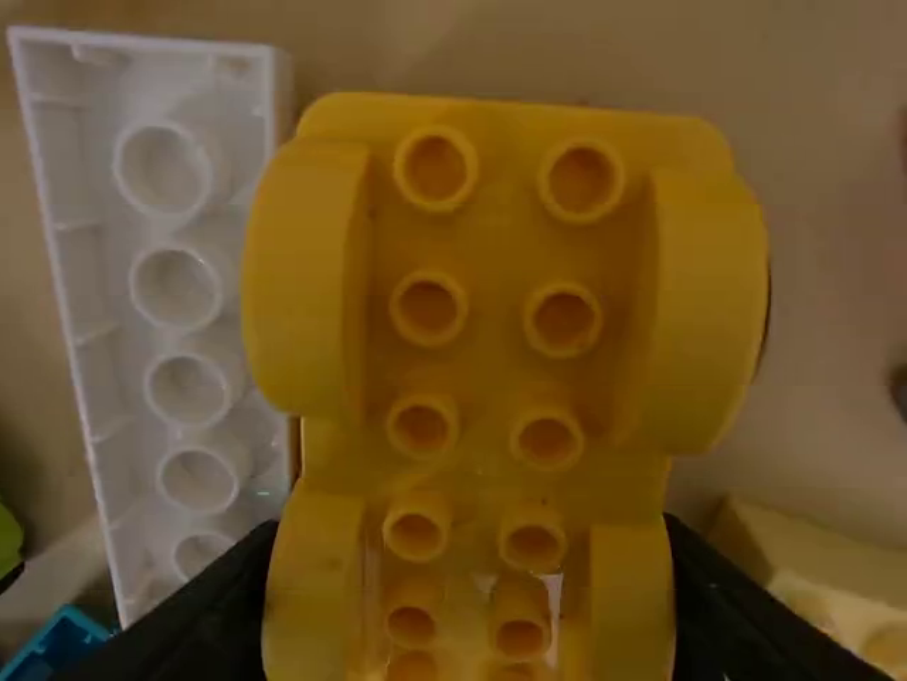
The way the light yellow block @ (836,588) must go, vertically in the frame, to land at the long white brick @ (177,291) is up.
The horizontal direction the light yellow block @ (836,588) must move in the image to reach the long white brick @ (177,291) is left.
